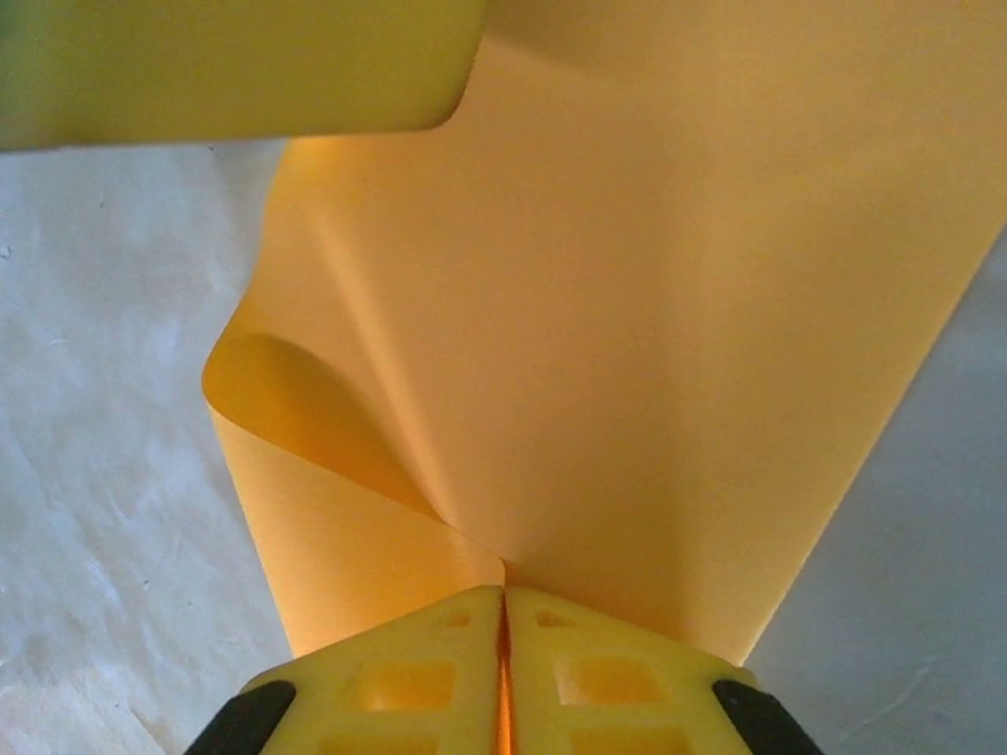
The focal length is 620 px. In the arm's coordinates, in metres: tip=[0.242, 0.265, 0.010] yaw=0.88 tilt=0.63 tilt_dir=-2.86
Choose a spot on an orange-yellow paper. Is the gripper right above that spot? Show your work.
Orange-yellow paper: at (592, 334)
Going straight down, the gripper lands at: (512, 614)
Offset right in the picture ≈ 0.013 m
Offset up in the picture ≈ 0.042 m
Picture right, in the arm's axes = (cos(yaw), sin(yaw)) = (cos(0.88), sin(0.88)) = (0.637, 0.771)
Picture up, in the arm's axes = (-sin(yaw), cos(yaw)) = (-0.771, 0.637)
Move = offset right * picture right + offset up * picture up = 0.013 * (0.637, 0.771) + 0.042 * (-0.771, 0.637) = (-0.024, 0.037) m
Target = tip + move = (0.242, 0.265) + (-0.024, 0.037) = (0.218, 0.302) m
Distance to move = sqrt((-0.024)^2 + 0.037^2) = 0.044 m
Lined up (within 0.02 m)? 0.044 >= 0.02, so no
